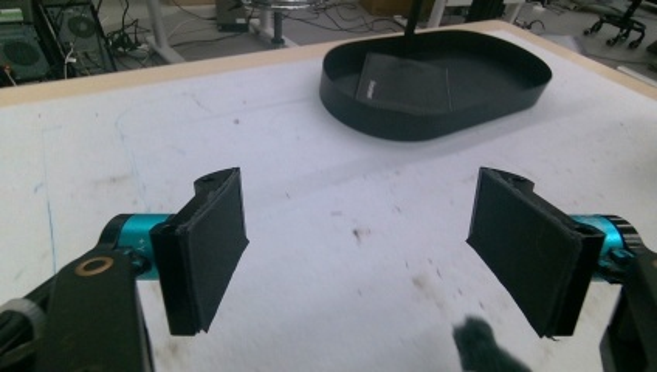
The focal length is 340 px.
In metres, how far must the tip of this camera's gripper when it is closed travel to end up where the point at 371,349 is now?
0.10

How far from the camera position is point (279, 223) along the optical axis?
0.23 metres

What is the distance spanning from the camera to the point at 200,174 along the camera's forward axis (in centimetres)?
25.3

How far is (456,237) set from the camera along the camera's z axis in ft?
0.78

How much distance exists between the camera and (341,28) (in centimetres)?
218.9

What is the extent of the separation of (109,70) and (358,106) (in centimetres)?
146.0

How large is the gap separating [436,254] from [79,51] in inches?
61.40

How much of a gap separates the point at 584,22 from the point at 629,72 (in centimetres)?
97.7

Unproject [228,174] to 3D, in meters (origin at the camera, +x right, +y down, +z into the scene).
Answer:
(-0.030, -0.004, 0.102)

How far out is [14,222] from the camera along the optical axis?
20.7cm

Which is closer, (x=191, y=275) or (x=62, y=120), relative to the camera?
(x=191, y=275)

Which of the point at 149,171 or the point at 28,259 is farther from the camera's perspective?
the point at 149,171

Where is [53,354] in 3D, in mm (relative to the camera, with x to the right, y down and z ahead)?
(-38, 23, 46)

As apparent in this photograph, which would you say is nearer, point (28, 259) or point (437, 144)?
point (28, 259)

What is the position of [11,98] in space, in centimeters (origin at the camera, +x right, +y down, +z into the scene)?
(-27.8, -7.7, 29.3)

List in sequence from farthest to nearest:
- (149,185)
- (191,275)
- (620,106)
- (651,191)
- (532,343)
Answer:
(620,106)
(651,191)
(149,185)
(532,343)
(191,275)

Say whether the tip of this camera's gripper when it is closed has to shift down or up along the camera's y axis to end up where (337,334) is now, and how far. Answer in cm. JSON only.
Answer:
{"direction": "down", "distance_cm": 7.2}

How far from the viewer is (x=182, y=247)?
0.07 m

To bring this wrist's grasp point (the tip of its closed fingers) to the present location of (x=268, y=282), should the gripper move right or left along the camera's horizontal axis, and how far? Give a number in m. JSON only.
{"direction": "left", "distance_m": 0.045}

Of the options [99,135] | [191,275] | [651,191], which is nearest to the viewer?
[191,275]

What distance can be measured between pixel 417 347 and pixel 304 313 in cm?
6.4

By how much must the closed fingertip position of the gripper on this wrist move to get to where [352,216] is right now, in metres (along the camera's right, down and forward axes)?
(0.007, 0.014, 0.127)

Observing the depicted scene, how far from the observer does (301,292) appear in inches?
7.70

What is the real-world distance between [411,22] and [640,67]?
2.94m

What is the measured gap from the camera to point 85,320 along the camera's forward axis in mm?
51

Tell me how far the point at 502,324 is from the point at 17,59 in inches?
57.78

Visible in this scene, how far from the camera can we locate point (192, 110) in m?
0.31
